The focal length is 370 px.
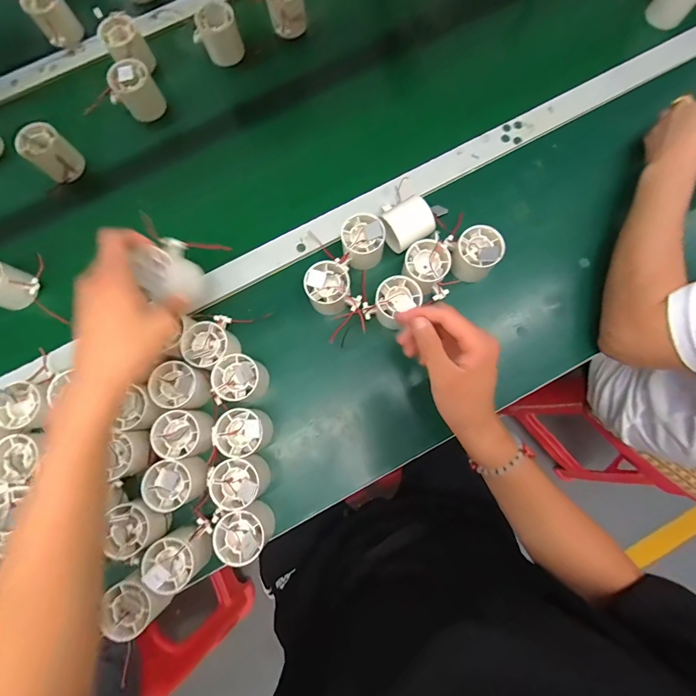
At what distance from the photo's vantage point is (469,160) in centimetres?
51.2

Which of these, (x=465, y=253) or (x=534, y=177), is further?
(x=534, y=177)

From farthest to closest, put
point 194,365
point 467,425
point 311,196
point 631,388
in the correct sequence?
point 311,196 → point 631,388 → point 194,365 → point 467,425

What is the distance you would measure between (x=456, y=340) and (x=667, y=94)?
19.42 inches

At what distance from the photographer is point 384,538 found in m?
0.518

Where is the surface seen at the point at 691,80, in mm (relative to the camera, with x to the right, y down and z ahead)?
(484, -376, 503)

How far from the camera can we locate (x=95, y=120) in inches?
21.40

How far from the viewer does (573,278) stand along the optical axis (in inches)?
18.62

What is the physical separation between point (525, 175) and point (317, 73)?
24.05 inches

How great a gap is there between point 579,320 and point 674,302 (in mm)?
105

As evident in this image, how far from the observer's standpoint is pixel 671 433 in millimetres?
532

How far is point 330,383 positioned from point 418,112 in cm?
65.9

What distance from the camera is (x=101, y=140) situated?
55.0 cm

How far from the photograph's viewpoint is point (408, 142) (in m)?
0.850

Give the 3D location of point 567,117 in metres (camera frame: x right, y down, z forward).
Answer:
(0.316, -0.332, 0.518)

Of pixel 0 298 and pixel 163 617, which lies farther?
pixel 163 617

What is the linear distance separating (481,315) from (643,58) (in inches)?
20.11

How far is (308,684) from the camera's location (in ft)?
1.042

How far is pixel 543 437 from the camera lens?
1.018m

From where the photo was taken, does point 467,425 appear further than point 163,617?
No

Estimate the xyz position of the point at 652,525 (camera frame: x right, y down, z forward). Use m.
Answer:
(0.862, 0.501, 1.024)

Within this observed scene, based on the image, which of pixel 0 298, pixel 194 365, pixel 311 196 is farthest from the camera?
pixel 311 196

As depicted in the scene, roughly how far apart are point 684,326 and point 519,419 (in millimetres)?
768
